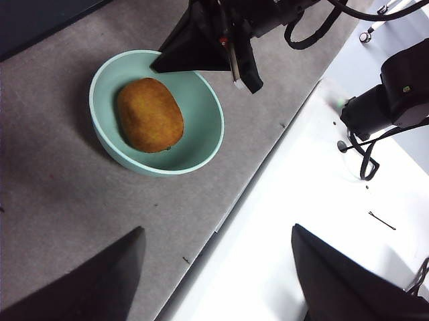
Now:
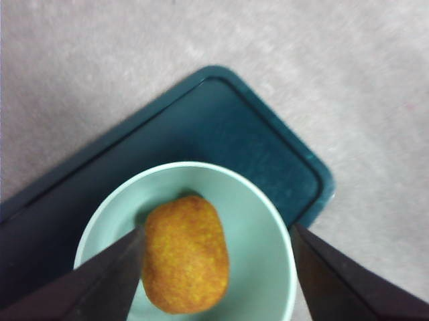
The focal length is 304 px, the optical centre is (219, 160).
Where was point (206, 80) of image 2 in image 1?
out of view
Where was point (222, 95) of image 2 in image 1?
out of view
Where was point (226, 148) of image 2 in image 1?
out of view
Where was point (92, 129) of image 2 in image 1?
out of view
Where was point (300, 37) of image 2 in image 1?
out of view
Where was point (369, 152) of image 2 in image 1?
out of view
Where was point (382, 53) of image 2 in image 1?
out of view
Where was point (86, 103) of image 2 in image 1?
out of view
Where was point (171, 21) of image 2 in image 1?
out of view
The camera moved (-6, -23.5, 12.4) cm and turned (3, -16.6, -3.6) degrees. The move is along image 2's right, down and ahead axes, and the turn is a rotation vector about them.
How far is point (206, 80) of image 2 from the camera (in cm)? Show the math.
In image 1: out of view, so can't triangulate
Depth by eye ≈ 27.6 cm
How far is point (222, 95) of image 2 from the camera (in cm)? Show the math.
In image 1: out of view, so can't triangulate
Depth by eye ≈ 27.5 cm
